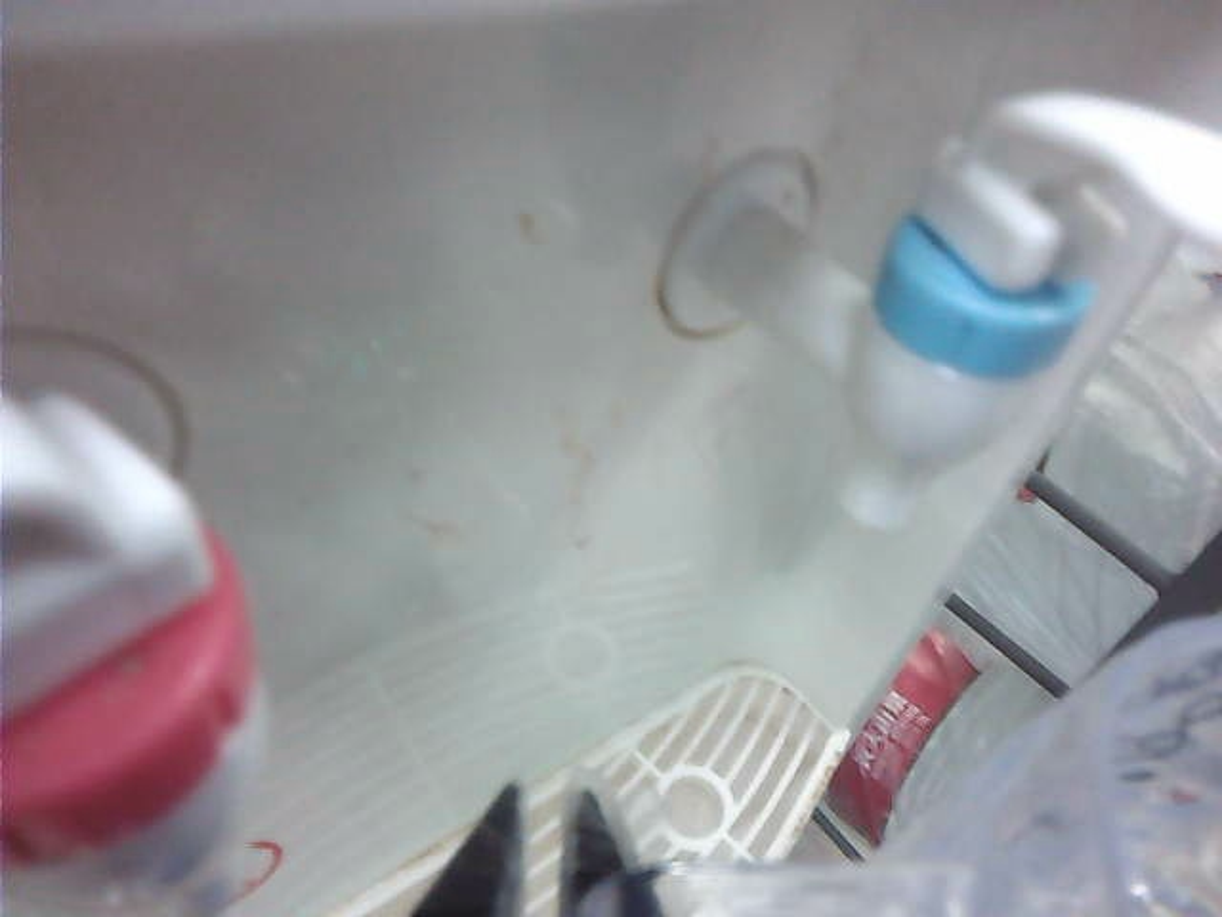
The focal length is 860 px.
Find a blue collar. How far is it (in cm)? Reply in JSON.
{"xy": [984, 297], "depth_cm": 9.8}
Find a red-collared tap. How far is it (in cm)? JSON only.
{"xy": [117, 707], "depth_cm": 5.5}
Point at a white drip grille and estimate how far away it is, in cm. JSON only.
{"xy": [707, 784], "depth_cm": 24.9}
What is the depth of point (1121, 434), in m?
0.414
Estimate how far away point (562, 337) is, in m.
0.128
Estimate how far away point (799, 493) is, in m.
0.217
